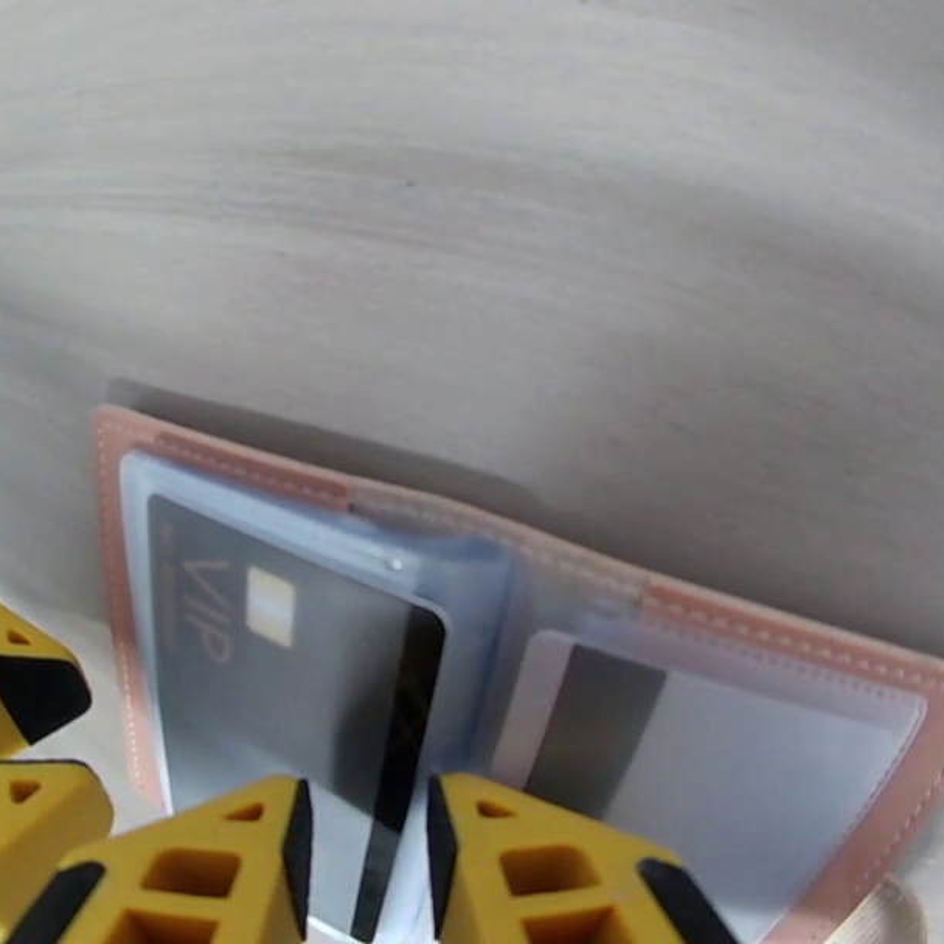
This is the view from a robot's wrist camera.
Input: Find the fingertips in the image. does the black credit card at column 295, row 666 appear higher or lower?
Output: higher
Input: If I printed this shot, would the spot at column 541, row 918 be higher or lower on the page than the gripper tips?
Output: lower
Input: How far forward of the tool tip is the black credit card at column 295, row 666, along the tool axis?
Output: 15 millimeters
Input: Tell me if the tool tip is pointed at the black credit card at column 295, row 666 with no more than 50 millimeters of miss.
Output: yes
